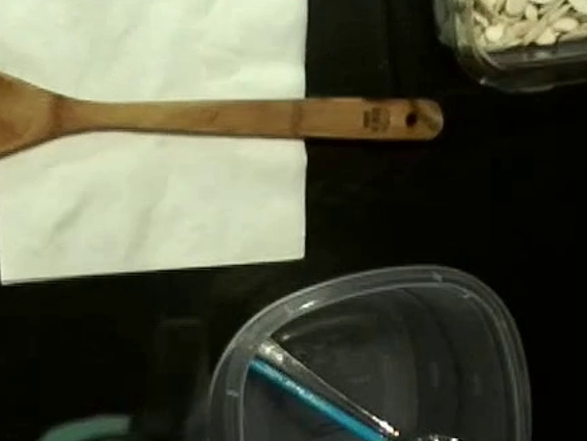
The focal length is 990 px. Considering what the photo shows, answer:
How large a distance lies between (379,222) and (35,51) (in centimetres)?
20.8

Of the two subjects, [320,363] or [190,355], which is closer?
[190,355]

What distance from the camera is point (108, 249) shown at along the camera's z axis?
0.510 meters

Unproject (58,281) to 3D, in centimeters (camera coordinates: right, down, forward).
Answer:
(-12.1, 3.2, 50.4)

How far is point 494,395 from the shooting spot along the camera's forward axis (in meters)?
0.518

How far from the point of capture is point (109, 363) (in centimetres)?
51.6

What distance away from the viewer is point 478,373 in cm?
52.3

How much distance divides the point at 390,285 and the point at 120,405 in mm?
160

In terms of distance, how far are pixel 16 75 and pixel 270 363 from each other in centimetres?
19.8

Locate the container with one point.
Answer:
(376, 309)

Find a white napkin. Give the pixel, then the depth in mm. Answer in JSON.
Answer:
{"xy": [155, 214], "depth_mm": 517}

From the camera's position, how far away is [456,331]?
0.519 m

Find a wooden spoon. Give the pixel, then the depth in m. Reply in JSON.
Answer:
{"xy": [182, 120], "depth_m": 0.514}

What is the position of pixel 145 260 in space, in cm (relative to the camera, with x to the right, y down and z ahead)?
(-7.8, 2.1, 51.7)

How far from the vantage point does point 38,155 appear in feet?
1.622

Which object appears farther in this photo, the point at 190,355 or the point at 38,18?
the point at 38,18

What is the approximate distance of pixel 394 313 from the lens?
0.543 m

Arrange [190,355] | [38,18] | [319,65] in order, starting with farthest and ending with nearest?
[319,65], [38,18], [190,355]

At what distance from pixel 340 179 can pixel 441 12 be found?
0.350ft

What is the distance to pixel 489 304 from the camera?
495 millimetres
